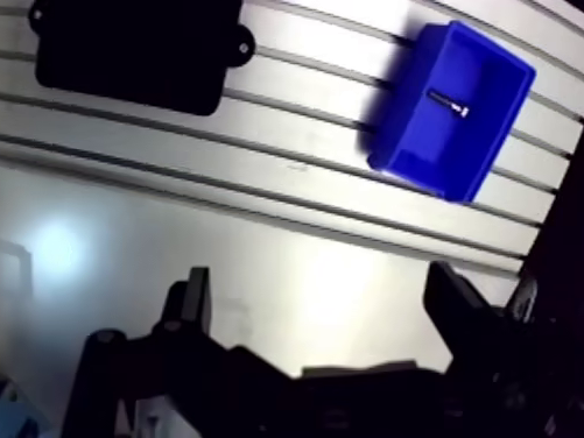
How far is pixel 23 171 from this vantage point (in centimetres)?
44.9

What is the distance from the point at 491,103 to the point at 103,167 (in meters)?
0.42

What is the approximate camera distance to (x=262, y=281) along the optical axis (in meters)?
0.53

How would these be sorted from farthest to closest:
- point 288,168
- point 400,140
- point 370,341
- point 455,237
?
1. point 370,341
2. point 455,237
3. point 288,168
4. point 400,140

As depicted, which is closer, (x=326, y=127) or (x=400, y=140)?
(x=400, y=140)

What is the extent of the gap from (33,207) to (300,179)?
0.32 m

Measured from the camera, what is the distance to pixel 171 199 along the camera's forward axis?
48.0 centimetres

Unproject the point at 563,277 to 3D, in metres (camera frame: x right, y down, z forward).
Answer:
(1.222, 0.254, 1.720)

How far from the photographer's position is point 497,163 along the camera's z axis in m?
0.48

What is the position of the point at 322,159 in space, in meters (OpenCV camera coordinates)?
(0.033, -0.064, 0.476)

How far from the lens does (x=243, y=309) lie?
1.786ft

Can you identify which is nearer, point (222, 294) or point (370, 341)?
point (222, 294)

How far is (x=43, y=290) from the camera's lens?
1.716 ft

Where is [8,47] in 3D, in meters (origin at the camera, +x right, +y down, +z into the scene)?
(-0.305, -0.192, 0.392)

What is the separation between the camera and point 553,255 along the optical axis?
1663 millimetres

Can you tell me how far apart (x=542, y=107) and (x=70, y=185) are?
0.56 m

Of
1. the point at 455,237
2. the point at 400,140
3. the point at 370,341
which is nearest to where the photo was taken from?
the point at 400,140

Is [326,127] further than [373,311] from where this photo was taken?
No

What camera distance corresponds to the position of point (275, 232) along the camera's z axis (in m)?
0.50

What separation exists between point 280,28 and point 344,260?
267 mm

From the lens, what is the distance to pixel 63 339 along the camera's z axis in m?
0.56

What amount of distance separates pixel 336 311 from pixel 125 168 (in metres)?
0.31

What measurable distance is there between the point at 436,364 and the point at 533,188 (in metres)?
0.28
